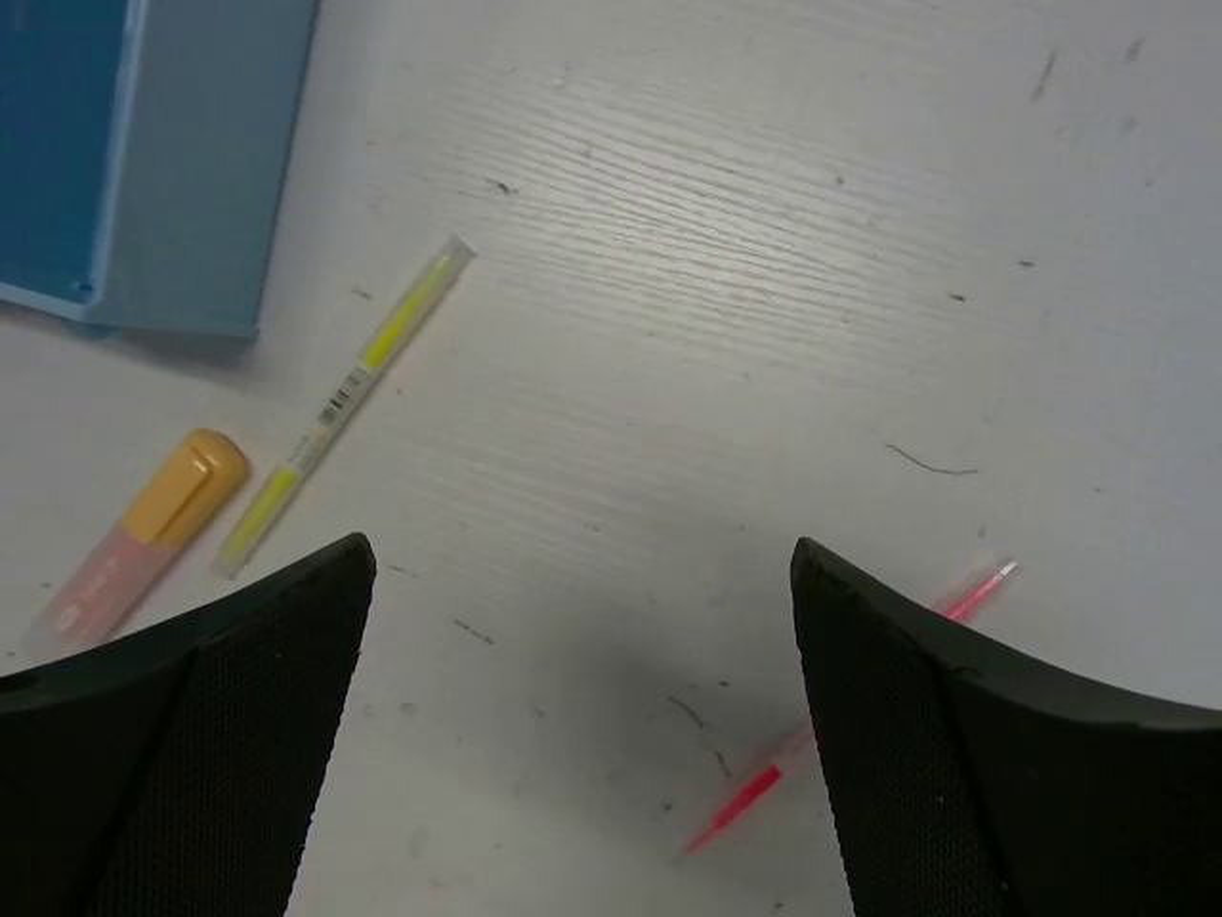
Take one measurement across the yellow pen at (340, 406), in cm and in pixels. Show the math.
Actual size ≈ 15.3 cm
Edge pixels: (218, 571), (462, 244)
Apparent size = √((462 − 218)² + (571 − 244)²) = 408 px
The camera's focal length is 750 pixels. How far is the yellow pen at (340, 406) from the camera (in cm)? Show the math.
Depth = focal length × actual size / apparent size = 750 × 15.3 / 408 = 28.1 cm
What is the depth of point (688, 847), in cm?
26.1
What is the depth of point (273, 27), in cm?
23.6
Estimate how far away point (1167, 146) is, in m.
0.216
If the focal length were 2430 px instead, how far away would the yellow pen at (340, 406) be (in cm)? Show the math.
Depth = focal length × actual size / apparent size = 2430 × 15.3 / 408 = 91.1 cm
